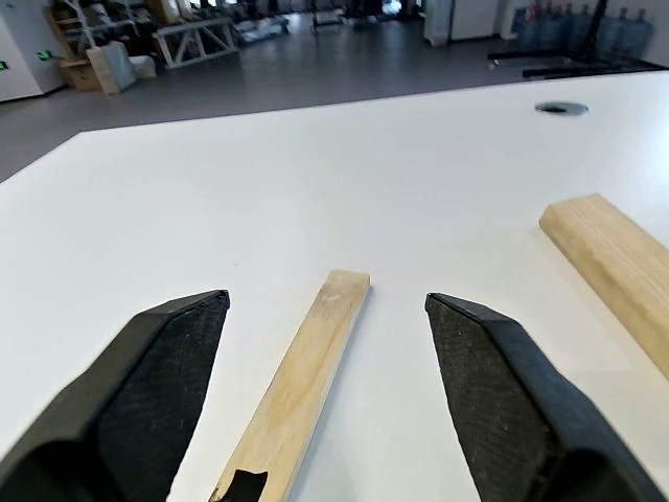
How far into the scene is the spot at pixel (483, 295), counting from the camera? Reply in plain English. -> Its depth is about 18 cm.
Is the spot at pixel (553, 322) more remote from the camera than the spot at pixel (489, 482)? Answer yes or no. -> Yes.
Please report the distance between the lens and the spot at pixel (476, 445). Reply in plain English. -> 7 cm, roughly.
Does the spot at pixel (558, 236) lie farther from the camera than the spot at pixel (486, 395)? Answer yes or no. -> Yes.
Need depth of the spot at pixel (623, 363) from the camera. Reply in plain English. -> 14 cm, roughly.
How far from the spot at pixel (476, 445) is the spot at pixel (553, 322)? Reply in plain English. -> approx 12 cm
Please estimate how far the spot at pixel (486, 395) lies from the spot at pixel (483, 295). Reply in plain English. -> roughly 12 cm
